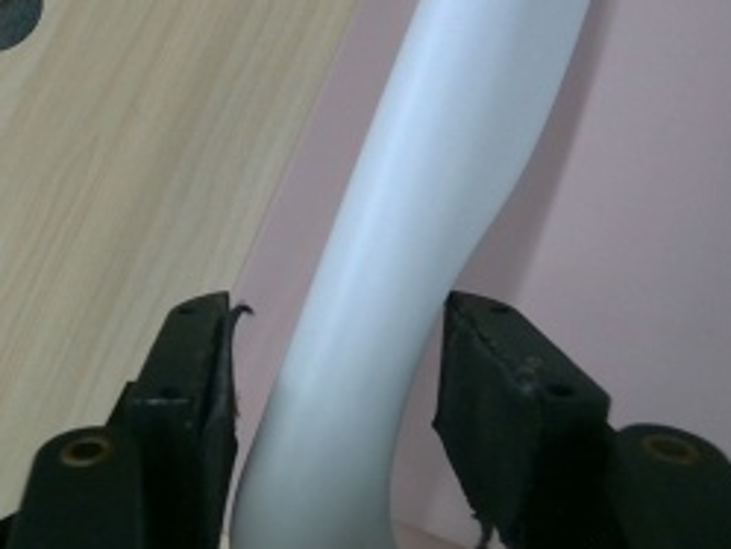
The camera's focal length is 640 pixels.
Input: The point at (309, 4) and the point at (485, 380): which one is nearer to the camera?
Output: I'd say the point at (485, 380).
Input: What distance is there between the point at (227, 68) and the point at (309, 4)? Use mm.
Output: Approximately 54 millimetres.
Input: Depth estimate for the handle at (400, 239), please. Use mm.
Output: 91 millimetres, roughly.
Input: camera to the point at (339, 544) distance pls
Use mm.
Output: Approximately 87 millimetres.
Input: distance from camera to the point at (186, 104)? Use mm.
Output: About 316 millimetres.
Input: How far from the camera would you say the point at (157, 204) is? Use mm.
Output: Looks like 304 millimetres.
Input: Depth estimate for the point at (4, 104), please. Use mm.
Output: Around 316 millimetres.
Input: How far is it from the point at (339, 544) over to the handle at (400, 239)? Use mm.
Output: They're about 43 millimetres apart.
